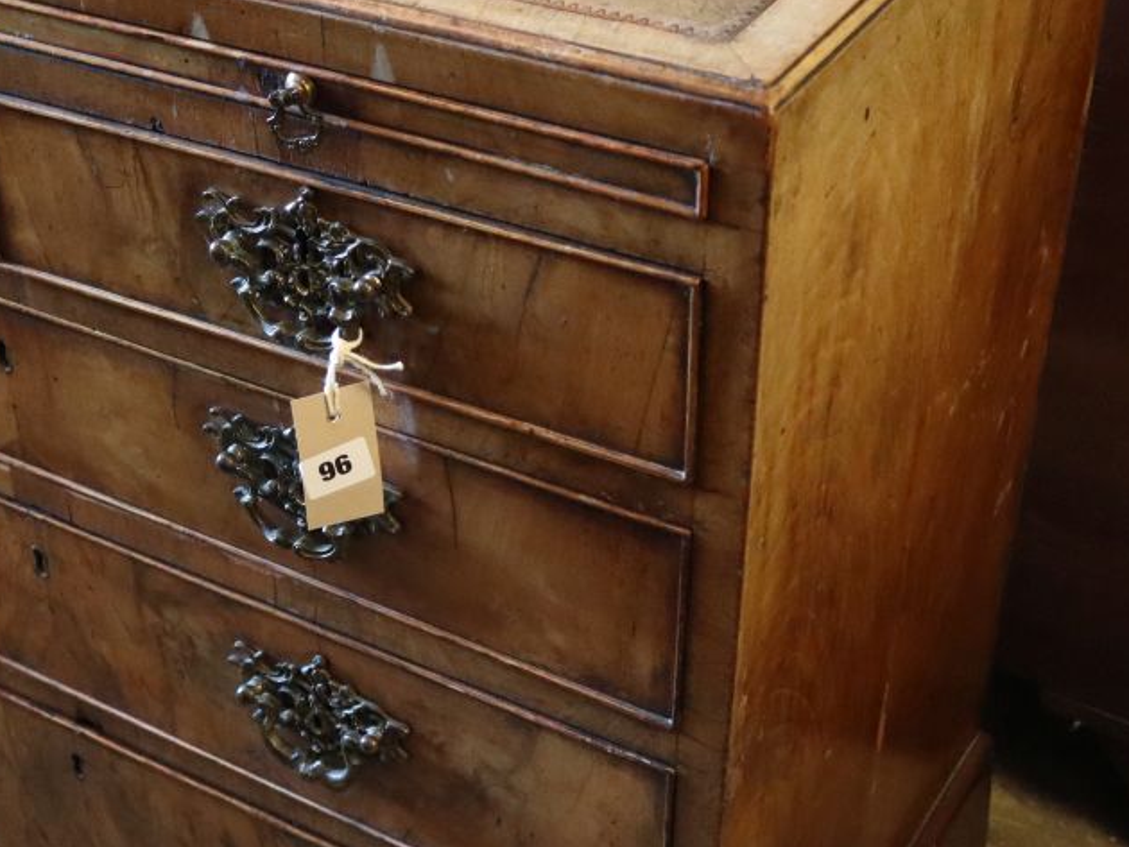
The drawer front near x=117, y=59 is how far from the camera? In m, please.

About 1.560 metres.

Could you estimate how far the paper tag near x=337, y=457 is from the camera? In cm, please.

About 156.5 centimetres.

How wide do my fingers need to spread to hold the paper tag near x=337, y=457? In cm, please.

About 4.2 centimetres.

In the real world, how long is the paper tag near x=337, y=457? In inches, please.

About 2.7 inches.

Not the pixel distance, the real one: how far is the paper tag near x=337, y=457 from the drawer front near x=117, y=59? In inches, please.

About 8.9 inches.

